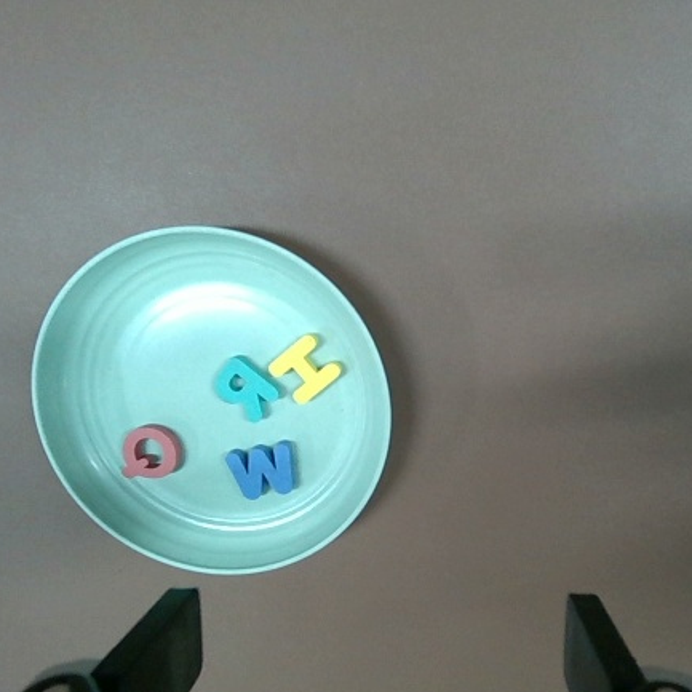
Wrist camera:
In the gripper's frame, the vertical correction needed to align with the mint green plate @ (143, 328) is 8.1 centimeters up.
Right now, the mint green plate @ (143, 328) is 25.7 centimeters from the gripper tips.
